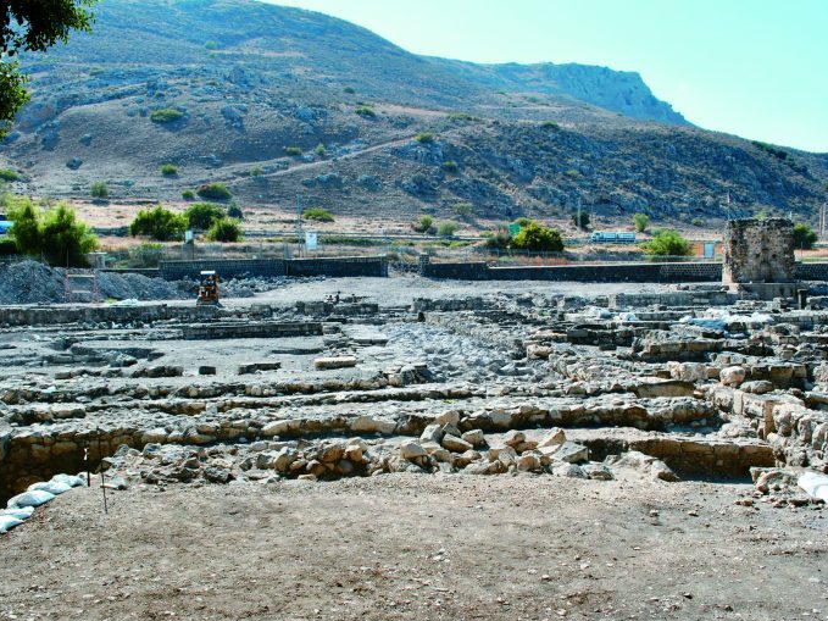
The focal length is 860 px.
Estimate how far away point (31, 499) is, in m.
6.764
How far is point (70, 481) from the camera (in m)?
7.424
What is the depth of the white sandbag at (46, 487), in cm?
716.4
